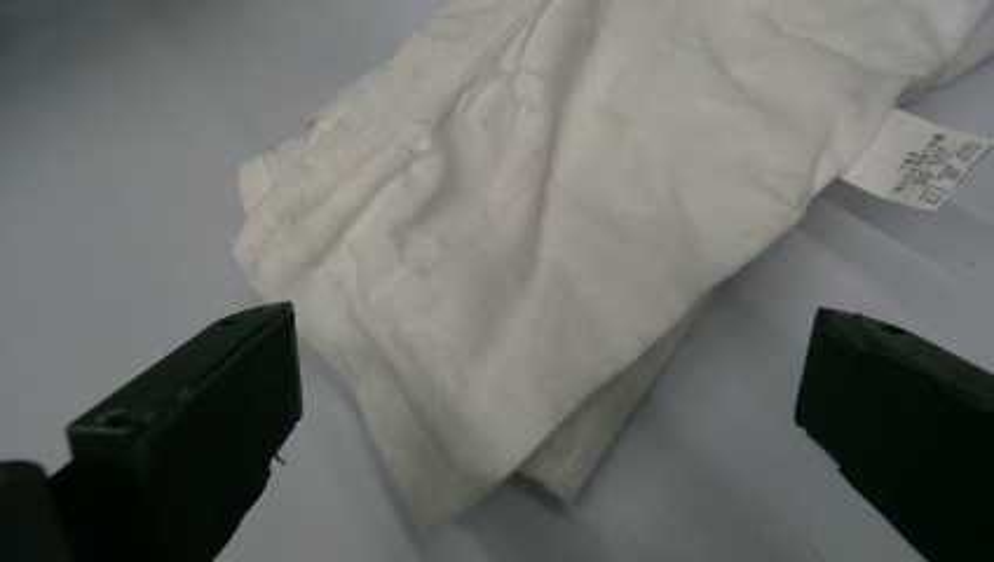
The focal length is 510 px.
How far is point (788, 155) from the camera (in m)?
0.133
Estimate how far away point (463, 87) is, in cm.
15.4
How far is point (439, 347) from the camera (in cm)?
11.8
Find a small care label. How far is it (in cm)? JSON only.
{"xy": [920, 160], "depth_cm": 12.4}
